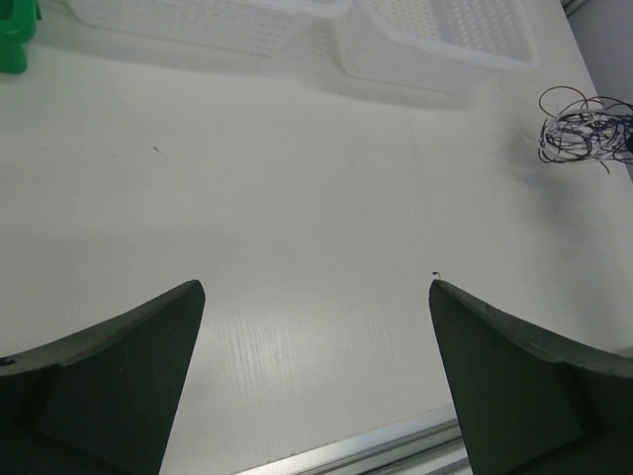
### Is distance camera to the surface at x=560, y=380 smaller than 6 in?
yes

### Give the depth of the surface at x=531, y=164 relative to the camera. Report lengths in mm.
That's 575 mm.

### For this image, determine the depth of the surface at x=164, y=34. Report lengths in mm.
Depth: 358 mm.

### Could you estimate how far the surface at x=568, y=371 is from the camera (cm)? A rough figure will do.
The surface at x=568, y=371 sits about 7 cm away.

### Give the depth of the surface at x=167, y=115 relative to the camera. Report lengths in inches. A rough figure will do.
The depth is 14 in.

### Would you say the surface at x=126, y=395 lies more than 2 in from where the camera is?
yes

